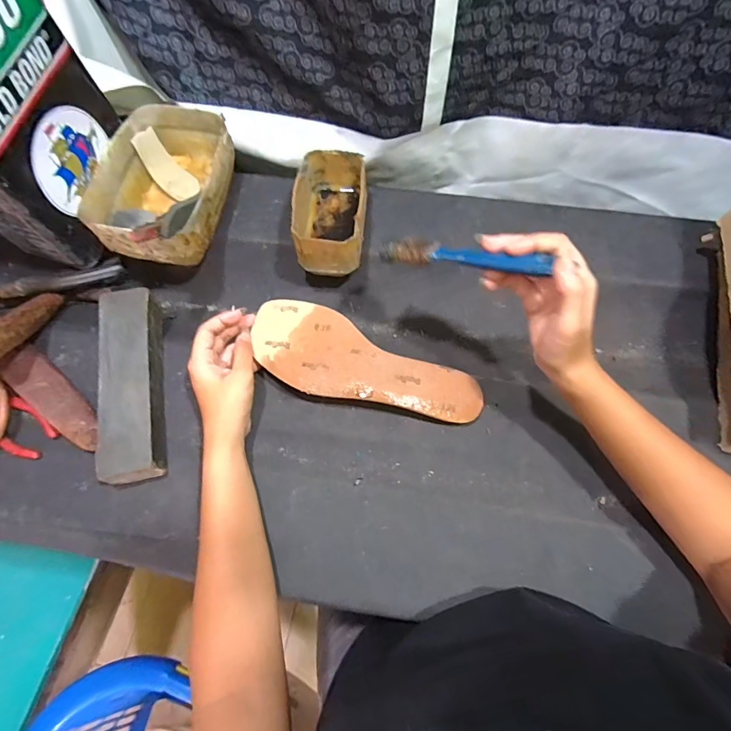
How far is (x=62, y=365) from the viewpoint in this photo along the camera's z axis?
1.494 feet

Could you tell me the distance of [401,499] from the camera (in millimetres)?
402

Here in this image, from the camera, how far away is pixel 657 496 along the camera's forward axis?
1.091ft

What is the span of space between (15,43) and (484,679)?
57.6 cm

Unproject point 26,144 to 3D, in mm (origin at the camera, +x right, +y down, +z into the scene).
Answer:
(-308, -200, 385)

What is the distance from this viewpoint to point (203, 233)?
464 millimetres

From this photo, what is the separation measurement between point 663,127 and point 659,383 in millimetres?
402

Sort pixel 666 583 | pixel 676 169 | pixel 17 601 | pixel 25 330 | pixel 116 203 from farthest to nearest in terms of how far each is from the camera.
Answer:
pixel 676 169, pixel 17 601, pixel 116 203, pixel 25 330, pixel 666 583

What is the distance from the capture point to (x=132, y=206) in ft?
1.647

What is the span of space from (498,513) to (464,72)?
550mm

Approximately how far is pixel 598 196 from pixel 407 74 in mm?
417

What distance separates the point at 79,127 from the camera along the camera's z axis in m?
0.432

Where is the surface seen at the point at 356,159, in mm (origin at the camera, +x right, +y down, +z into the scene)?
(-11, -231, 477)

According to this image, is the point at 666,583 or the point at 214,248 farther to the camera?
the point at 214,248

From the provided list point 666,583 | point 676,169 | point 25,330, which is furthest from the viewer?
point 676,169

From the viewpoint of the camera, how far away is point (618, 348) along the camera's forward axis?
0.481 m

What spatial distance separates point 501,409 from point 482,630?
0.209m

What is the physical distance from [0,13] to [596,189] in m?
0.800

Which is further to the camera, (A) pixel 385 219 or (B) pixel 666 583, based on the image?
(A) pixel 385 219

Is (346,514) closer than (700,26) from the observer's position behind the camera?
Yes

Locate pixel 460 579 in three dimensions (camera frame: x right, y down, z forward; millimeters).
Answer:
(84, 187, 372)

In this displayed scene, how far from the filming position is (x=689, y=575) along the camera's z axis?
363 millimetres

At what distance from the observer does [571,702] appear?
207 millimetres
